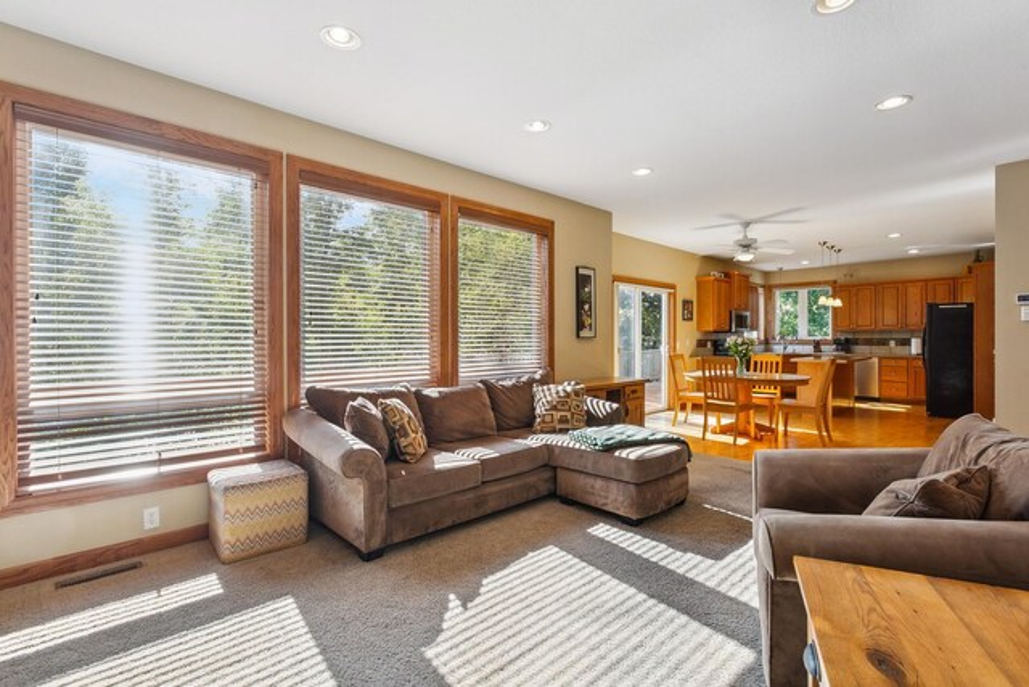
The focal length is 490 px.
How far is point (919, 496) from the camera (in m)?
1.500
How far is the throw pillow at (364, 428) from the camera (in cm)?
301.4
